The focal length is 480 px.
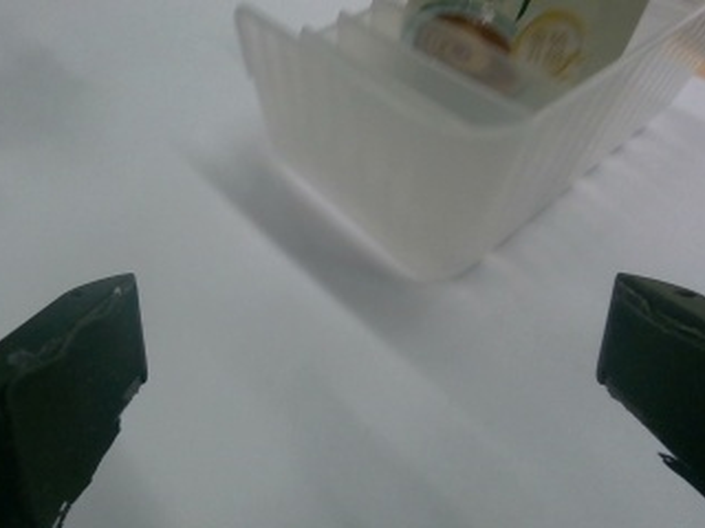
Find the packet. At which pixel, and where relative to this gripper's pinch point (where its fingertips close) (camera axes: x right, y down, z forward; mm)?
[525,34], offset (73, -108, 101)

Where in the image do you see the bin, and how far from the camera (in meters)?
(459, 174), 0.175 meters

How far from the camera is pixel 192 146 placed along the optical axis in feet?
0.90

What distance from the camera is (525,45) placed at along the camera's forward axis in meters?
0.22

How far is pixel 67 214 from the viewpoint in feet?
0.80

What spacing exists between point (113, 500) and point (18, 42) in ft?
1.11

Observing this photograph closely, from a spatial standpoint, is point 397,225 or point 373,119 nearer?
point 373,119

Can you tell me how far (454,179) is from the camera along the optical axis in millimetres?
177

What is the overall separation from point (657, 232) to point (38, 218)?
31.4 cm

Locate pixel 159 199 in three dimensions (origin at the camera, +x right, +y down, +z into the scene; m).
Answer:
(-0.103, -0.035, 0.250)

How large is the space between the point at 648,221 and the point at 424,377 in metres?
0.15

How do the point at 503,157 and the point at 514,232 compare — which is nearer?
the point at 503,157

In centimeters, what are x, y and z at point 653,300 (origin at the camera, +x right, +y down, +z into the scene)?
(4.8, 0.6, 7.9)

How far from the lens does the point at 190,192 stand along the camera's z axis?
25.3 centimetres

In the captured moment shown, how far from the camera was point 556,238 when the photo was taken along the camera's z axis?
23.7cm

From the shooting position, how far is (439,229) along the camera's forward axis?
0.664ft

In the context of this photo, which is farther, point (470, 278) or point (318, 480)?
point (470, 278)

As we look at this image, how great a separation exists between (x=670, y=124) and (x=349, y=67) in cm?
22.4

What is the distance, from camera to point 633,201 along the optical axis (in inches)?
10.06
